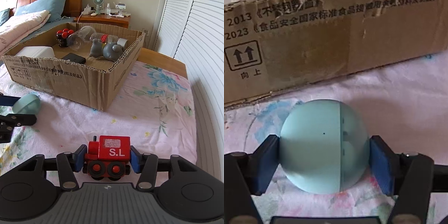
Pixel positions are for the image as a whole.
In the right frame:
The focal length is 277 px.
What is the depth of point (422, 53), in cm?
20.7
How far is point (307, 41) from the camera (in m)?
0.162
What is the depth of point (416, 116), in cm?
17.9
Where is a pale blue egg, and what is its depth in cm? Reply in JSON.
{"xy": [325, 146], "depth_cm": 13.2}
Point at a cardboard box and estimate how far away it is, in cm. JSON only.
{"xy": [291, 49], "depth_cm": 16.3}
